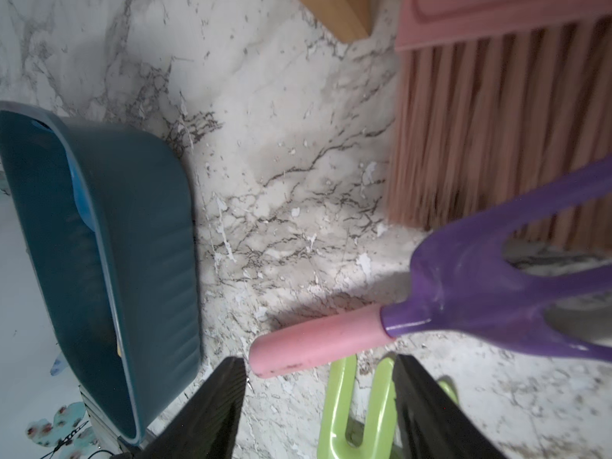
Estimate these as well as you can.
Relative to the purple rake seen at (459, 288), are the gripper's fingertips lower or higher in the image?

lower

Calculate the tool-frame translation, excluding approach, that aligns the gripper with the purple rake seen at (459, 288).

2.0 in to the right / 1.2 in up

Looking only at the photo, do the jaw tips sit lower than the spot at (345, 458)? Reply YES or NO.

NO

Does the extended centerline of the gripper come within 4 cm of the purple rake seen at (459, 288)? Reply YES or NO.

NO

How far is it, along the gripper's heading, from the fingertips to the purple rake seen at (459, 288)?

around 0.3 in

